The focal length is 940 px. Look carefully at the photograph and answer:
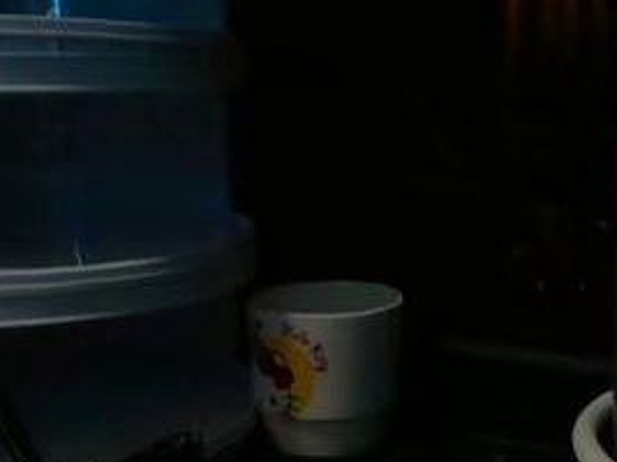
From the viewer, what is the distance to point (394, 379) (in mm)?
499

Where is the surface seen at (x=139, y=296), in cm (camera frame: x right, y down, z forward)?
(-7.7, 3.1, 44.3)

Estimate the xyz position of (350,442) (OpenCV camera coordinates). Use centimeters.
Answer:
(2.2, 11.3, 49.2)

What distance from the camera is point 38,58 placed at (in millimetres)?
426

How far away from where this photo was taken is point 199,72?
1.512ft

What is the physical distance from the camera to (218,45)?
46.9cm

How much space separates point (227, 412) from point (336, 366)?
0.08 meters

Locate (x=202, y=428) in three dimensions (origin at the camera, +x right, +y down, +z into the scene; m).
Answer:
(-0.056, 0.104, 0.493)

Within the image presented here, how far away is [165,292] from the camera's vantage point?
448mm

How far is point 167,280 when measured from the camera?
1.474 feet

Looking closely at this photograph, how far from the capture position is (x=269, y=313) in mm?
487

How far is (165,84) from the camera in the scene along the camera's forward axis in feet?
1.47

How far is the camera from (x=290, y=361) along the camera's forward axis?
0.48 metres
